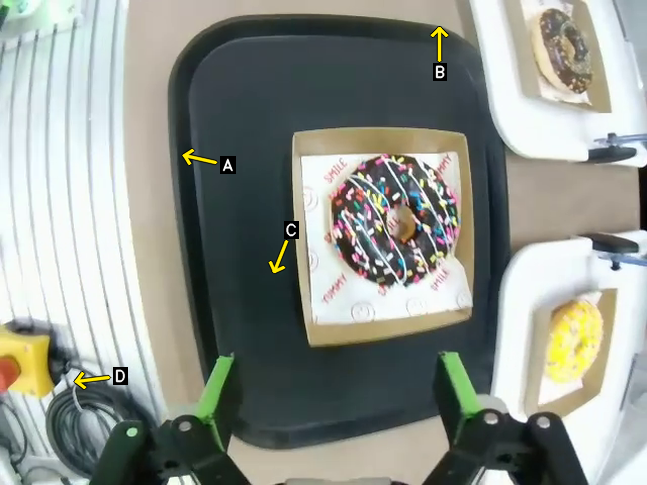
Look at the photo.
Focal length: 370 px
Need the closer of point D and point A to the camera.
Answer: point A
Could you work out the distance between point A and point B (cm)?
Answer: ~21.9 centimeters
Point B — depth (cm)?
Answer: ~24.5 centimeters
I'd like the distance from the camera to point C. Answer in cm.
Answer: ~25.8 centimeters
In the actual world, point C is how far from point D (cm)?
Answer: ~32.7 centimeters
